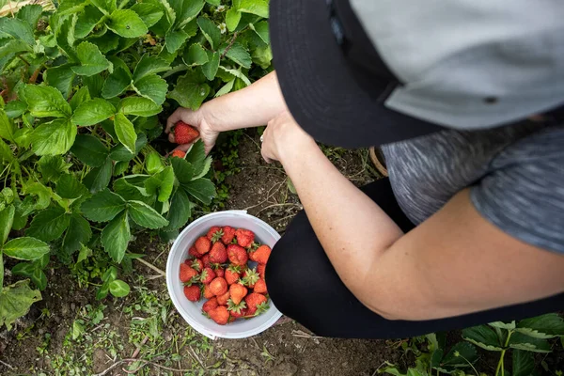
Please report the distance between the lens and the green leaf @ (x=46, y=101).
[A] 116 centimetres
[B] 166 centimetres
A
Please report the distance between the lens and the white bucket.
[A] 141 centimetres
[B] 43 centimetres
[C] 78 centimetres
[D] 24 centimetres
A
Please report the distance between the lens and pixel (x=181, y=278).
[A] 139 centimetres
[B] 220 centimetres
A
Please report the distance between the lens and pixel (x=468, y=27).
[A] 17 centimetres
[B] 72 centimetres
[C] 35 centimetres
[D] 9 centimetres
B
